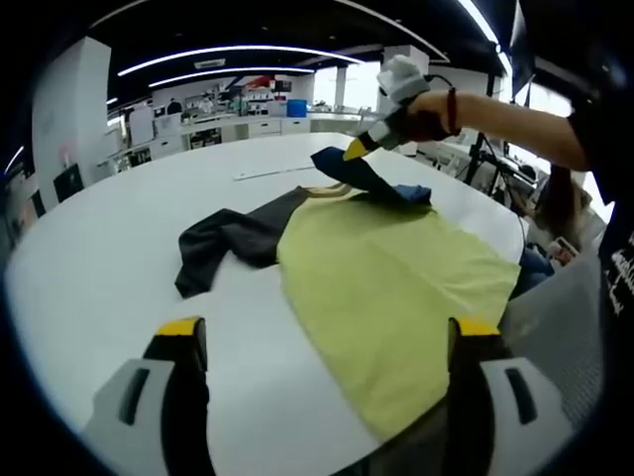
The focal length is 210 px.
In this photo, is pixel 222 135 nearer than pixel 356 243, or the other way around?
pixel 356 243

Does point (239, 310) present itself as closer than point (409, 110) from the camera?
Yes

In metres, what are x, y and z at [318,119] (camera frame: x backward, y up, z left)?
(-2.541, 1.558, 0.094)

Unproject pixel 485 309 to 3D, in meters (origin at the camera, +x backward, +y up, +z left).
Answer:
(-0.208, -0.102, -0.218)

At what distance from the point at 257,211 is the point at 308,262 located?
167 mm

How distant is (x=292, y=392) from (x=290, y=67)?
7.24m

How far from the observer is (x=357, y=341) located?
18.2 cm

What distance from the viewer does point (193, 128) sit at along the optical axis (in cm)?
188.6

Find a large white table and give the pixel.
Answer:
(89,258)

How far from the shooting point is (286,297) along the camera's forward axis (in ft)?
0.73

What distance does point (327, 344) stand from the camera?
0.588 ft

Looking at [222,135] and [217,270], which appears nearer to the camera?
[217,270]

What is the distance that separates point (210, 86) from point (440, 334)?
6.72 meters

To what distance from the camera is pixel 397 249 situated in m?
0.30

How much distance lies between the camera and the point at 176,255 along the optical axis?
10.14 inches

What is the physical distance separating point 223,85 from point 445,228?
661.5 centimetres

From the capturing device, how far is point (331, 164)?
33.8cm

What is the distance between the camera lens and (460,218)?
1.366ft
